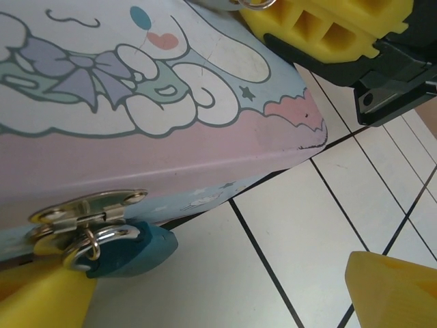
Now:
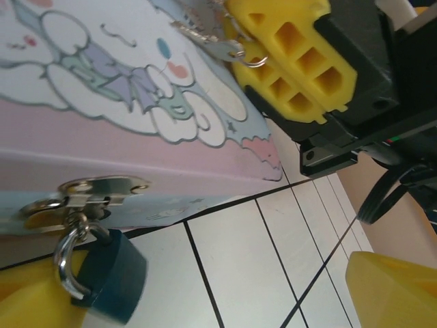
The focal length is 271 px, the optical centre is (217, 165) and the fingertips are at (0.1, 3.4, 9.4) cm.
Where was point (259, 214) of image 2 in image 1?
[316, 173]
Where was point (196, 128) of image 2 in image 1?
[194, 107]
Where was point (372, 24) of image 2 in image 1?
out of view
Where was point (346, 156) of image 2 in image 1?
[418, 90]
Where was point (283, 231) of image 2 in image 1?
[349, 186]
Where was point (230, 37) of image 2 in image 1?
out of view
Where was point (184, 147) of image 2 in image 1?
[178, 137]
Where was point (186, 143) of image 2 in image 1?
[181, 130]
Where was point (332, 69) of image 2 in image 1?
out of view
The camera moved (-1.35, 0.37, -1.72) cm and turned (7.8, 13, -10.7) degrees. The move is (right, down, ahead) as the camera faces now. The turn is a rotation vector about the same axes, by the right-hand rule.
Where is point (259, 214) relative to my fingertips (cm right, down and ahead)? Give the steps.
Same point in image 1: (316, 173)
Lens distortion: small, but there's too little parallax to triangulate reliably
Depth: about 24.7 cm
Right of the camera = (x - centre x) * depth / focal length = (259 - 217) * 24.7 / 271 = 3.8 cm
Down from the camera = (y - centre y) * depth / focal length = (214 - 165) * 24.7 / 271 = 4.5 cm
From the fingertips = (right, down, depth) - fingertips = (3.8, 4.5, 24.7) - (0.1, 3.4, 9.4) = (3.7, 1.1, 15.3) cm
Between the fingers? no
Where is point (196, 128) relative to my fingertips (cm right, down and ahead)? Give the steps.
Same point in image 1: (194, 107)
Lens distortion: small
With the camera's turn undone = (194, 107) rotated by (-7.8, -13, 10.7) degrees = (139, 134)
Shift in x = 139 - 196 = -57 px
Pixels from centre = 139 - 217 = -78 px
Depth = (focal length * move right - pixels from centre * move ahead) / shift = (271 * (-1.35) - (-78) * (-1.72)) / (-57) = (-365.85 - 134.16) / (-57) = -500.01 / (-57) = 8.8 cm
Right of the camera = (x - centre x) * depth / focal length = (196 - 217) * 8.8 / 271 = -0.7 cm
Down from the camera = (y - centre y) * depth / focal length = (128 - 165) * 8.8 / 271 = -1.2 cm
From the fingertips = (right, down, depth) - fingertips = (-0.7, -1.2, 8.8) - (0.1, 3.4, 9.4) = (-0.8, -4.6, -0.6) cm
Between the fingers? no
